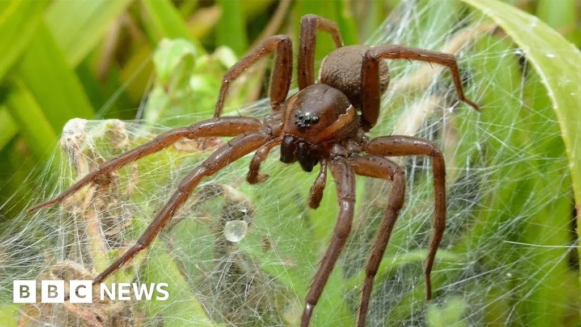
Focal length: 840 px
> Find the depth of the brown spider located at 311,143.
106 millimeters.
